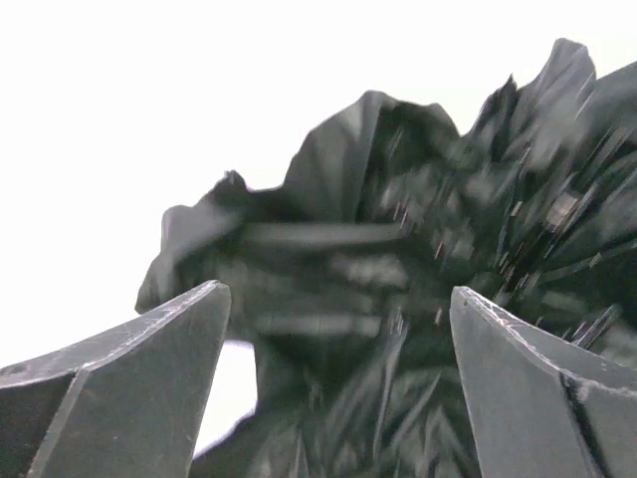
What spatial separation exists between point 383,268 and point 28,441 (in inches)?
11.89

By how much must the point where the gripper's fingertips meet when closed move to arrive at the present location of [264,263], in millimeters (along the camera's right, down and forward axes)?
(-48, 0, 189)

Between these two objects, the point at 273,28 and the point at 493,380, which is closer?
the point at 493,380

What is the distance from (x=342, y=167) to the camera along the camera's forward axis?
35.2 cm

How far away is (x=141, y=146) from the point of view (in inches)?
18.90

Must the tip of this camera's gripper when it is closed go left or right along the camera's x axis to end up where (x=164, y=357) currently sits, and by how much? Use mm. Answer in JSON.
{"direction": "left", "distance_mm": 43}

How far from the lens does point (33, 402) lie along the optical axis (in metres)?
0.063

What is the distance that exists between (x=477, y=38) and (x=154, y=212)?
0.455m

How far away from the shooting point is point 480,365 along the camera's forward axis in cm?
10.9

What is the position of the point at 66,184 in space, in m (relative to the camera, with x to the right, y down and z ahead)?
(-0.258, -0.056, 0.461)

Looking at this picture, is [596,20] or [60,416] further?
[596,20]

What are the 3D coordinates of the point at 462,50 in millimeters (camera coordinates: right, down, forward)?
(186, -244, 544)

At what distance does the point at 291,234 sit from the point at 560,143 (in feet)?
0.750

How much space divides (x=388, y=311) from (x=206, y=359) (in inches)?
9.18

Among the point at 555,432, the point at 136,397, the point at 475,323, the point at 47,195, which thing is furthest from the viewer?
the point at 47,195

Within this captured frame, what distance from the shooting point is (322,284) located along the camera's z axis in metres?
0.345

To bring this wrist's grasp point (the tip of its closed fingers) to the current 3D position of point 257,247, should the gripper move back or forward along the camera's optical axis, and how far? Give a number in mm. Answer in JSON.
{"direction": "forward", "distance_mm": 185}

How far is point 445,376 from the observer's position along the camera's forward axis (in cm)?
33.9

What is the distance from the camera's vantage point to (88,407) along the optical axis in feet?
0.247

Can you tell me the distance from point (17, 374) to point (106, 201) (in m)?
0.443

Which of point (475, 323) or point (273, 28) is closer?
point (475, 323)

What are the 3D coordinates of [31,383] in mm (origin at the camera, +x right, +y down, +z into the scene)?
(-41, 21, 64)

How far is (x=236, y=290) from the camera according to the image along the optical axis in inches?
13.00

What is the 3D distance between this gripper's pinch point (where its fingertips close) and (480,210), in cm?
25.1

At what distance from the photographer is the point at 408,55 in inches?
21.40

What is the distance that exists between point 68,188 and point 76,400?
45.7cm

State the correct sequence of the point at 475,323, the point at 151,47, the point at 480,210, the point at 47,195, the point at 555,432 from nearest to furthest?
1. the point at 555,432
2. the point at 475,323
3. the point at 480,210
4. the point at 151,47
5. the point at 47,195
